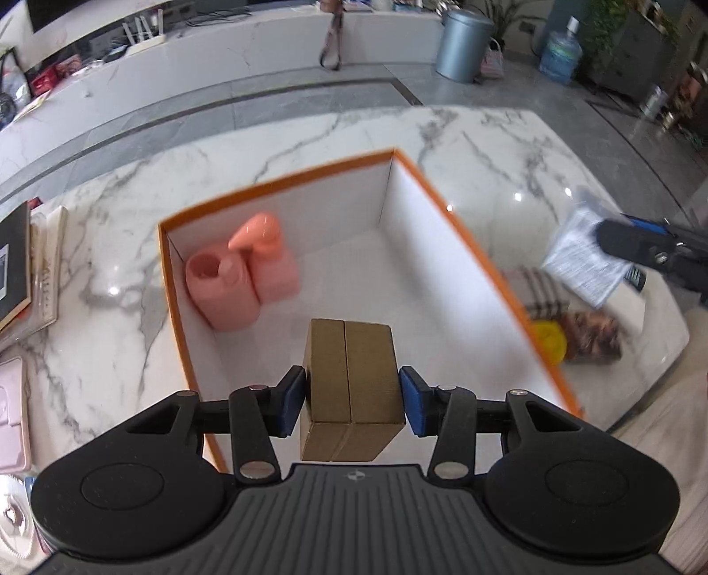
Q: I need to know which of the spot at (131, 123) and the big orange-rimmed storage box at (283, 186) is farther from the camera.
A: the spot at (131, 123)
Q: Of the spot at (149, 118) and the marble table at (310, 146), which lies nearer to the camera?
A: the marble table at (310, 146)
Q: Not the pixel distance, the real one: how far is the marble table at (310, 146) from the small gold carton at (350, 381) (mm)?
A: 397 mm
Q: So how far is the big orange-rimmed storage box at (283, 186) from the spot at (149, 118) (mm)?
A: 1420 mm
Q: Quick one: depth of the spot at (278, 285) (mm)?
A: 282 mm
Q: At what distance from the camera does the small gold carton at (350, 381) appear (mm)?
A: 132 mm
